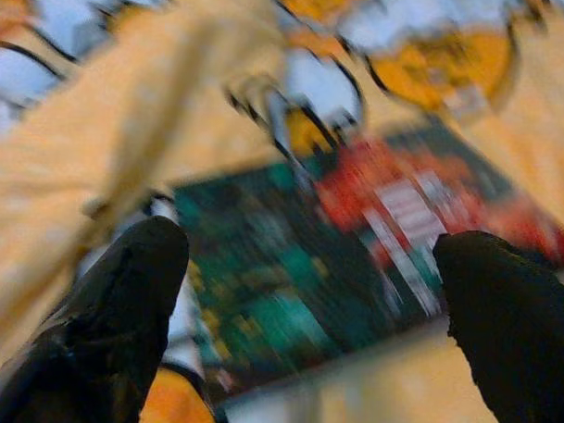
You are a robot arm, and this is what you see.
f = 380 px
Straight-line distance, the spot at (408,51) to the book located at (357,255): 23cm.
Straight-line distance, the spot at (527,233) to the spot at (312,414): 15cm.
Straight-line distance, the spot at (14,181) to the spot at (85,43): 17cm.
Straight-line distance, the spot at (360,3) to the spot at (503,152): 26cm.
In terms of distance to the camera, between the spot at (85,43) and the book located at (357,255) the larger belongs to the spot at (85,43).
